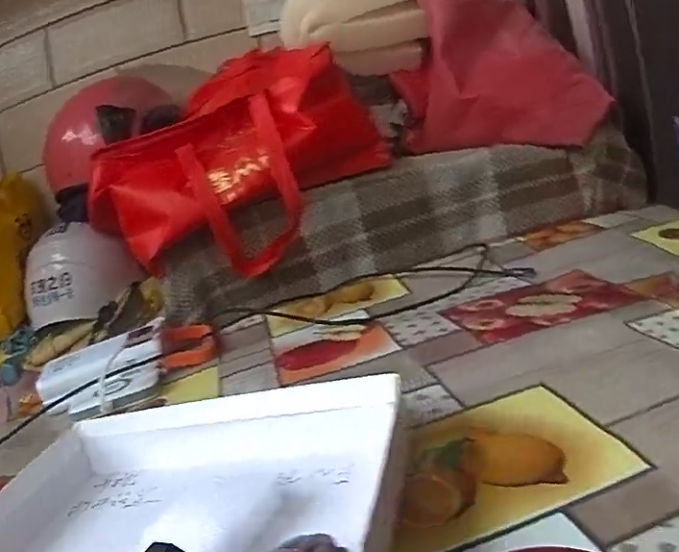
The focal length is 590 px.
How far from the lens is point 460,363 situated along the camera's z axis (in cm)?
43.2

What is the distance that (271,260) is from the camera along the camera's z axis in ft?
2.622

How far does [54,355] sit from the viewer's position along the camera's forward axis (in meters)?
0.832

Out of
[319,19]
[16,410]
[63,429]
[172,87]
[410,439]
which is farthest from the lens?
[172,87]

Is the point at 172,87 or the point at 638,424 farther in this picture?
the point at 172,87

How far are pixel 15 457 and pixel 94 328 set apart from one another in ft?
1.278

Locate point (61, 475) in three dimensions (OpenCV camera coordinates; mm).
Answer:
(-202, 128, 370)

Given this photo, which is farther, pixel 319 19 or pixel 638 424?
pixel 319 19

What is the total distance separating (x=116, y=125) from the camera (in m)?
0.862

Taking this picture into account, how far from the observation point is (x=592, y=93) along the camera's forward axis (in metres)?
0.792

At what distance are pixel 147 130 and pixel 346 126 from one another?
12.45 inches

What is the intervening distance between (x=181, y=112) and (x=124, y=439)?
0.681m

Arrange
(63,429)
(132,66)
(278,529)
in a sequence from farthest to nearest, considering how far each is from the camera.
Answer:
(132,66) > (63,429) > (278,529)

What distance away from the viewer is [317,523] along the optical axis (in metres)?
0.277

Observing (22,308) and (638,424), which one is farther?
(22,308)

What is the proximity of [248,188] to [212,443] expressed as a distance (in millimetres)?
463

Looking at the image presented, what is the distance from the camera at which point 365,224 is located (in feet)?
2.743

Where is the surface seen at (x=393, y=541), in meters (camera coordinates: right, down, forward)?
(0.023, 0.121, 0.251)

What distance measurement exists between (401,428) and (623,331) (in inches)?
8.78

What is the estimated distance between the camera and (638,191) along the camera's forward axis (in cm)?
84.4

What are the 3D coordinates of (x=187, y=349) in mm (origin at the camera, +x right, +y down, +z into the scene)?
(-163, 73, 617)

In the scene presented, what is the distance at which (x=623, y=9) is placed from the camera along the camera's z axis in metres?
0.831

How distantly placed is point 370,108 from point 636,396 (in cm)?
78.1
